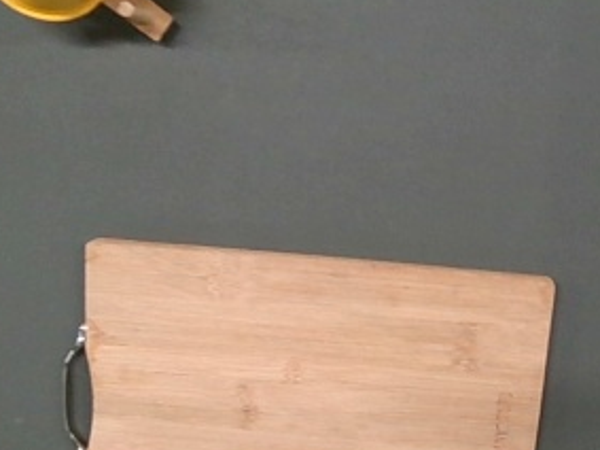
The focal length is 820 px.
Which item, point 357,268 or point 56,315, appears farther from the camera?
point 56,315

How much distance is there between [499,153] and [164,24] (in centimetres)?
24.1

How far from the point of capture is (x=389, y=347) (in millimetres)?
583

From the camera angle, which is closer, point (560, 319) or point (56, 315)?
point (560, 319)

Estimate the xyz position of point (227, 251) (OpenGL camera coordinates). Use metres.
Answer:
(-0.049, -0.020, -0.594)

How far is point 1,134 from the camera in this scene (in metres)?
0.617

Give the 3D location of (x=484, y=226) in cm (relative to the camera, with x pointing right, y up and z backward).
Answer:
(13.1, -0.1, -57.7)

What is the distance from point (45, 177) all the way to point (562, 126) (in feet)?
1.198

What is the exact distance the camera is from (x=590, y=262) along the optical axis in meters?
0.569

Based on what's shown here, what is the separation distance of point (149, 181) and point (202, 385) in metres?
0.150

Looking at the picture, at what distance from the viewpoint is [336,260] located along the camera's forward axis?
0.584 meters

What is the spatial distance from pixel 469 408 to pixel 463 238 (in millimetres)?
124

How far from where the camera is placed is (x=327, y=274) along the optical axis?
0.585 metres

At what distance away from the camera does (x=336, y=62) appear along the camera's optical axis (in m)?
0.580

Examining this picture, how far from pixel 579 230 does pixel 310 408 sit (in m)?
0.234

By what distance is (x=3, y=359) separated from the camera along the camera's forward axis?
2.084 feet

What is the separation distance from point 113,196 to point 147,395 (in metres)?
0.146

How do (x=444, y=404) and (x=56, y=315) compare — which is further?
(x=56, y=315)

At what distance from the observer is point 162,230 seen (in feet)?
1.997

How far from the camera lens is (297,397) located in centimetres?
59.8

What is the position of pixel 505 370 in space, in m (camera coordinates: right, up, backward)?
(0.147, -0.104, -0.572)
